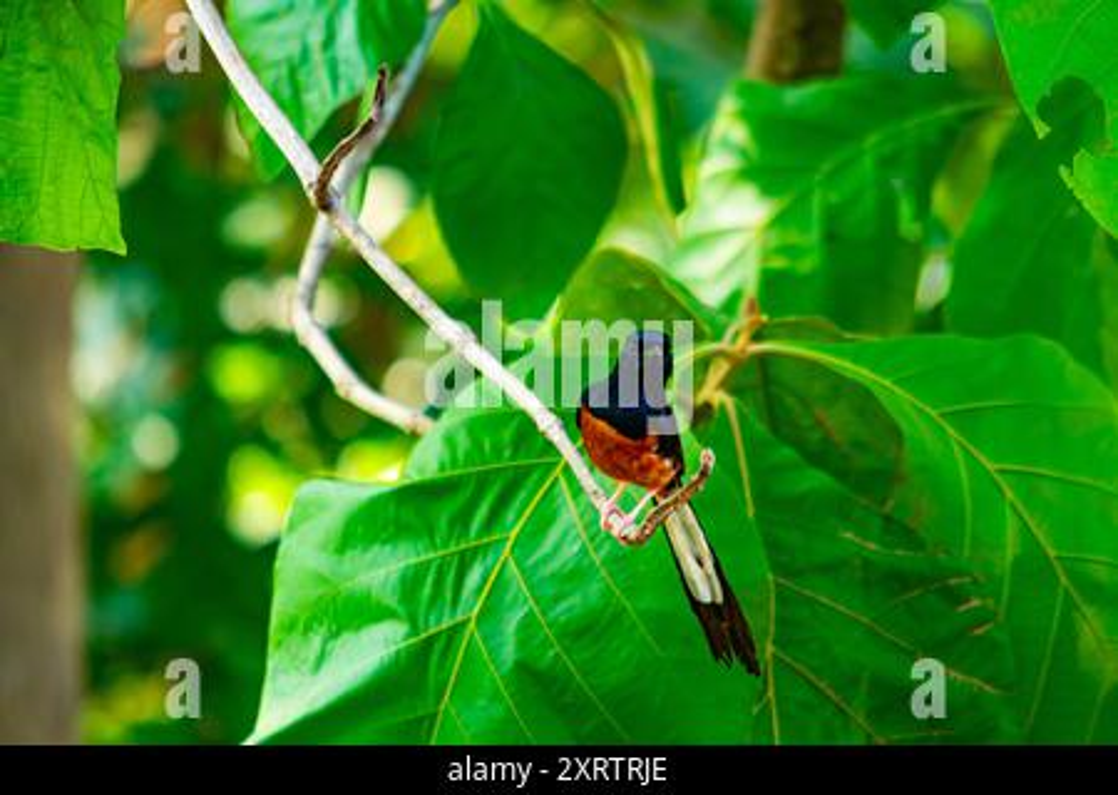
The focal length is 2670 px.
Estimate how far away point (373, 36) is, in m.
1.688
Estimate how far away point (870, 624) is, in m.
1.795
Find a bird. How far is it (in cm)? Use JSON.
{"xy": [659, 468], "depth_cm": 134.8}
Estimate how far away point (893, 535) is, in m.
1.796
